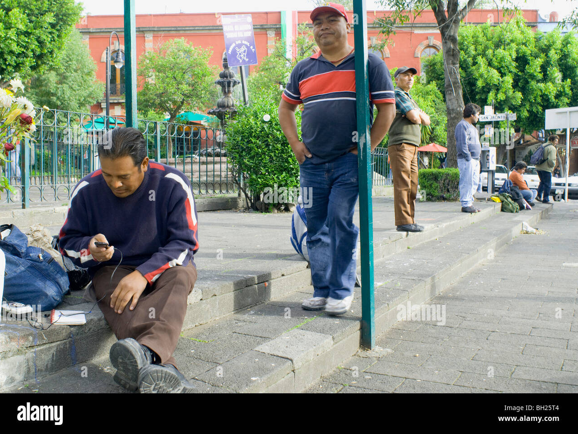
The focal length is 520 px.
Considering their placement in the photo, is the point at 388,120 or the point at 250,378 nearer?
the point at 250,378

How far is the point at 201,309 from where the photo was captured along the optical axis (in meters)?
3.28

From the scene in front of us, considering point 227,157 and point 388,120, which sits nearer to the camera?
point 388,120

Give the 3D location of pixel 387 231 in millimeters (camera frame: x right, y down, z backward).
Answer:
(1224, 183, -6467)

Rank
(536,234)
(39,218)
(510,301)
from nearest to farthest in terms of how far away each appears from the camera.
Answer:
(510,301)
(39,218)
(536,234)

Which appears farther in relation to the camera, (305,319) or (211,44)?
(211,44)

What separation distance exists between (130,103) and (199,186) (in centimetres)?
684

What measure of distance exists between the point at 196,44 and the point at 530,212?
28811mm

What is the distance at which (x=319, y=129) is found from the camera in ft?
11.4

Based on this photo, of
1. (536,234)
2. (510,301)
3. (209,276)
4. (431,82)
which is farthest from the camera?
(431,82)

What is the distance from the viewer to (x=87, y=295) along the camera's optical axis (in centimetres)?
295

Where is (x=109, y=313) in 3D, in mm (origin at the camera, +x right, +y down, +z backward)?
(-927, 500, -2676)

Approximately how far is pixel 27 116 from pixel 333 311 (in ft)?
7.52

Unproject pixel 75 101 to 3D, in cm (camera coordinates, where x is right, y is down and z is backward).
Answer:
(-1271, -686, -3082)

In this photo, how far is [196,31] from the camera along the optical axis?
3530 cm

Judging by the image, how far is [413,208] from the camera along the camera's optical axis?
21.7 ft

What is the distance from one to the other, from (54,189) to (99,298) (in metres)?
5.50

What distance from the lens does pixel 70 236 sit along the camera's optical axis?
2.87 metres

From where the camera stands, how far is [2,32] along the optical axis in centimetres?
1613

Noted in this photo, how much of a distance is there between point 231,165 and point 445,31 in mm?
6699

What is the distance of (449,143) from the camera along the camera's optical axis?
13.1 m

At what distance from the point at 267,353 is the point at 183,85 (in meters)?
30.0

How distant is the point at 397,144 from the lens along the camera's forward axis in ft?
20.3
